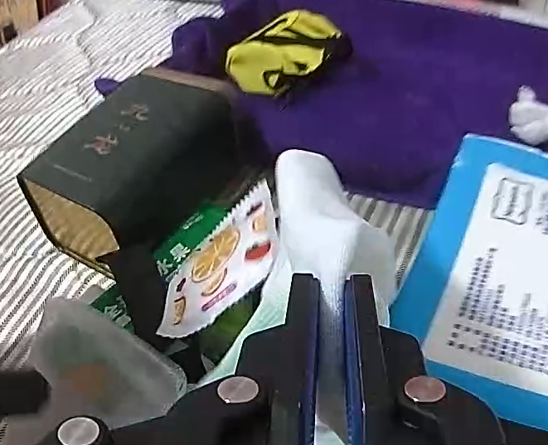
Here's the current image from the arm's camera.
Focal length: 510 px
Q: Is the spot at pixel (279, 359) or is the spot at pixel (65, 72) the farther one from the camera?
A: spot at pixel (65, 72)
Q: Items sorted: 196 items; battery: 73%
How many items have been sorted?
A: 196 items
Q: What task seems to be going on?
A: Picking up a white cloth
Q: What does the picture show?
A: A dark gripper holds a white cloth above a striped surface with a thick dark book, a fruit-print packet, a blue-and-white printed item and a purple cloth.
Q: How far into the scene is the spot at pixel (492, 263), counting from the camera (centimeters)?
A: 19.6
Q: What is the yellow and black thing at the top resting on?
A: A purple cloth
